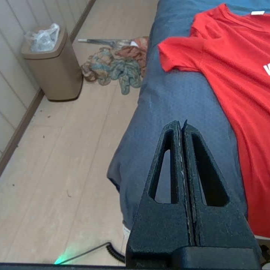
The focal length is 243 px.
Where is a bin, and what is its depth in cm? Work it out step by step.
Pixel: (53, 67)
Opposite edges: (35, 77), (76, 58)
Size in the image = √((76 - 35)² + (77 - 58)²) = 45 px
True size ≈ 22.8 cm
Distance = focal length × true size / size in the image = 243 × 22.8 / 45 = 123.1 cm
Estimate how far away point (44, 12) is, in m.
1.258
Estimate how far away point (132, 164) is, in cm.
44.3
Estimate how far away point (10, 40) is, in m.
1.065
